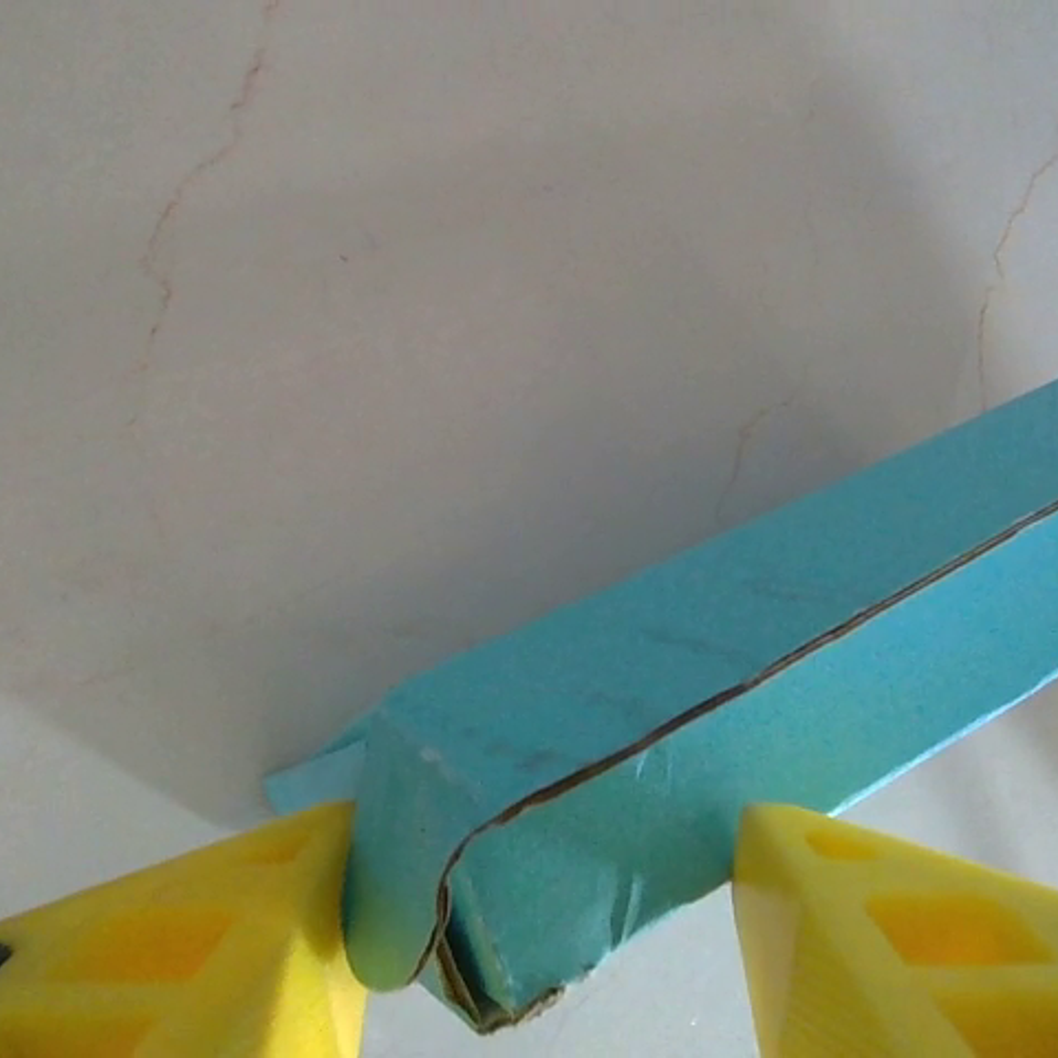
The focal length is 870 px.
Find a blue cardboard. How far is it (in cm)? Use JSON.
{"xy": [556, 781], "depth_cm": 7.6}
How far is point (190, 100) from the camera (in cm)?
20.8
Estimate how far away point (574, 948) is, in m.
0.084
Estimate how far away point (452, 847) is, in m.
0.074
